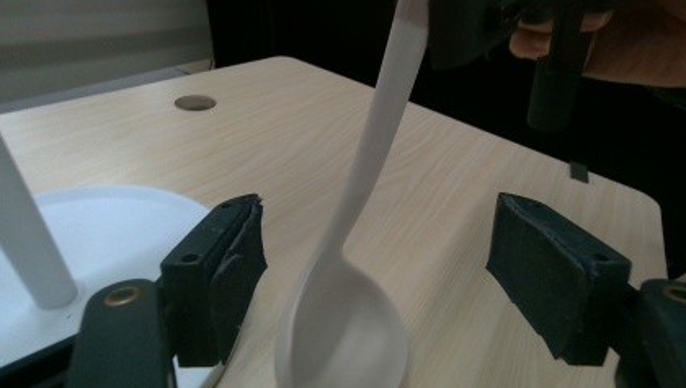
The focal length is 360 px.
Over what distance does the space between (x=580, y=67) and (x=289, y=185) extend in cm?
24.0

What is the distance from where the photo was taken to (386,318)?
22.3 centimetres

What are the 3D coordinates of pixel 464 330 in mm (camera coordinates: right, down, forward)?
(82, 92, 239)

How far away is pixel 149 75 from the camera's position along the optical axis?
150.4 cm

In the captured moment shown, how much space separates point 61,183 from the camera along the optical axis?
0.29 m

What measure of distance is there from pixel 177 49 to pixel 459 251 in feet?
5.36

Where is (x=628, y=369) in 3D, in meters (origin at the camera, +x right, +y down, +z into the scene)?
(0.050, 0.031, 0.062)

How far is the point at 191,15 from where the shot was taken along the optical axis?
1522 mm

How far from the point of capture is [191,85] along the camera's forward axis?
486 millimetres

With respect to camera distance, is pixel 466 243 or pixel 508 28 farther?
pixel 466 243

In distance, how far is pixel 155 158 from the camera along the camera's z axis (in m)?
0.34

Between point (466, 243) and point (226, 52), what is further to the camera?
point (226, 52)

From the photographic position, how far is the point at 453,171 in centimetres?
40.3

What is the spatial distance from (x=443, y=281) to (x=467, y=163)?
0.20 m

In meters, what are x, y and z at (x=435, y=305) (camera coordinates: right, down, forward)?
(0.065, 0.079, 0.251)

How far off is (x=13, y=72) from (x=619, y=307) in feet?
5.16

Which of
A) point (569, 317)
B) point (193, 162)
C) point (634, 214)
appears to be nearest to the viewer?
point (569, 317)

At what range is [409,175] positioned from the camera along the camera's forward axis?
383 millimetres

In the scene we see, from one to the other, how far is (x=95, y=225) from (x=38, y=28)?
1.30 meters

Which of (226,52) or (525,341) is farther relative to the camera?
(226,52)

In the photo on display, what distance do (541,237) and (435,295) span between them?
0.639ft

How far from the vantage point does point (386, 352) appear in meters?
0.21

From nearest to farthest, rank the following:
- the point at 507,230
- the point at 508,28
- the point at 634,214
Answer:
the point at 507,230, the point at 508,28, the point at 634,214
